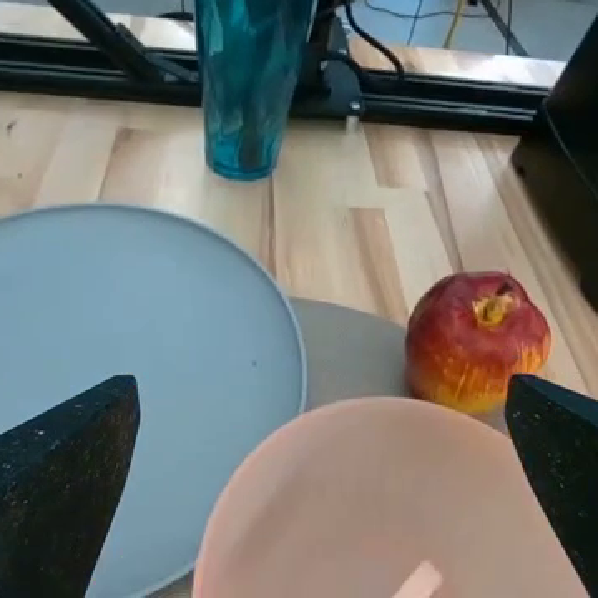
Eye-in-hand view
The apple seen at [479, 333] lies ahead of the gripper tips, along the gripper axis, by 156 millimeters.
In the left-right direction, the apple seen at [479, 333] is displaced from the claw by 92 millimeters right.
